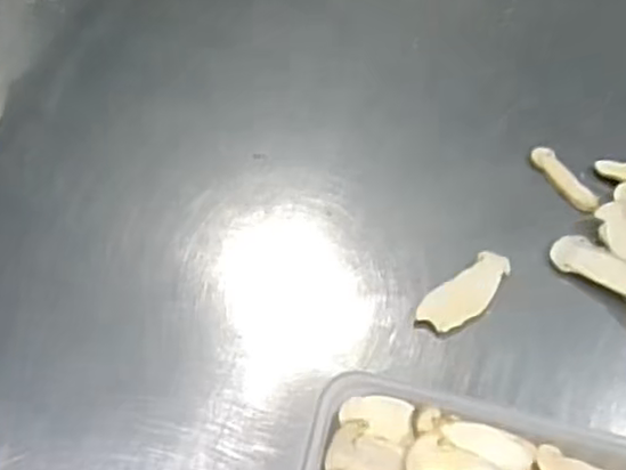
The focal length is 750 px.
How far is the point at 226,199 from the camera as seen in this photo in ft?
1.456

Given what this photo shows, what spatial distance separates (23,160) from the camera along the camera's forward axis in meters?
0.417

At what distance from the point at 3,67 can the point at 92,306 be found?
0.557ft

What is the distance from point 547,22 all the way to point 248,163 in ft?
0.751

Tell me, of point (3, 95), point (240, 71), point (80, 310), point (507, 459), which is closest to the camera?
point (507, 459)

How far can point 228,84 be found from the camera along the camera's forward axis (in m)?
0.481

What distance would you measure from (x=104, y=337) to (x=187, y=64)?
0.637ft

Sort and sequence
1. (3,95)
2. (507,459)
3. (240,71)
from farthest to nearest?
1. (240,71)
2. (3,95)
3. (507,459)

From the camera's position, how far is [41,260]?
390 millimetres

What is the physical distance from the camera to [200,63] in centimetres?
48.6

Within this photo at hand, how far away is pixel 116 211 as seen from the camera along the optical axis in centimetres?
41.6

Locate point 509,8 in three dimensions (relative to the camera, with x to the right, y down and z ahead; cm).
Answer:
(13.4, -15.5, 51.7)

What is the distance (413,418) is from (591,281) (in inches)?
5.42

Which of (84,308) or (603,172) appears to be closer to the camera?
(84,308)

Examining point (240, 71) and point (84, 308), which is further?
point (240, 71)

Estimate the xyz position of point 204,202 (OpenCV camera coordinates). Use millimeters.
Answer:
(-64, -19, 437)

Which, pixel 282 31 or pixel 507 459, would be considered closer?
pixel 507 459

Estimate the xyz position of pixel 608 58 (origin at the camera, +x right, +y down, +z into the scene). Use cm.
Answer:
(19.4, -11.6, 50.1)

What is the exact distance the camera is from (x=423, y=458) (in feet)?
0.990

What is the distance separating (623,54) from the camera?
1.664 ft

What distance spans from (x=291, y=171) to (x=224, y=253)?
7.2 cm

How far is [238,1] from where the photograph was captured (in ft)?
1.698

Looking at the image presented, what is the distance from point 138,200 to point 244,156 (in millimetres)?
74
